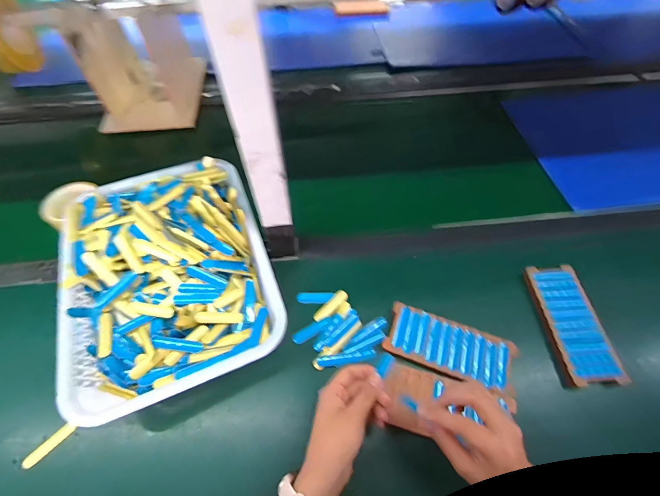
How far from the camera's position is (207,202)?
480mm

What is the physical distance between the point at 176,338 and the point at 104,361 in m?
0.092

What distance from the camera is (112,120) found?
69.0 cm

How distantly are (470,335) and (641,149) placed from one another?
2.024ft

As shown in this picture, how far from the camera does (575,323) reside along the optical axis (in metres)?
0.461

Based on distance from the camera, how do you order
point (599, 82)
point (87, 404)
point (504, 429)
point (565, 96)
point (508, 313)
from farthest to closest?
point (565, 96)
point (599, 82)
point (508, 313)
point (87, 404)
point (504, 429)

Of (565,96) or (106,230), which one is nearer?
(106,230)

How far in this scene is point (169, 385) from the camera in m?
0.378

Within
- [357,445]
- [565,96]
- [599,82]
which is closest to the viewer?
[357,445]

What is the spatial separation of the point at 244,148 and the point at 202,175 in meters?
0.220

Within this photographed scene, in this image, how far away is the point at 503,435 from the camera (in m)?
0.281

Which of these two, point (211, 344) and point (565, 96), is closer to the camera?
point (211, 344)

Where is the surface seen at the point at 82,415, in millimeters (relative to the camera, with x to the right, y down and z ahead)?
(-270, 183, 347)

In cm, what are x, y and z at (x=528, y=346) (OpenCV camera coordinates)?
(29.5, 14.7, 47.3)

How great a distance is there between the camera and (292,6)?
39.35 inches

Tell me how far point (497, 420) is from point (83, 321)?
496 mm

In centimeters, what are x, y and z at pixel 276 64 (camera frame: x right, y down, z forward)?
(-16.9, -57.5, 99.6)

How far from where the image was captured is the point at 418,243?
0.556 metres

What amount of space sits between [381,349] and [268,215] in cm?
24.6

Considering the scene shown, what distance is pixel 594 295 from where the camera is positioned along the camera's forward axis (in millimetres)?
736

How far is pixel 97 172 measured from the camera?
32.16 inches

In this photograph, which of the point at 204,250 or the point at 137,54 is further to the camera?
the point at 137,54

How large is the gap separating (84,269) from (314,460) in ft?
1.281
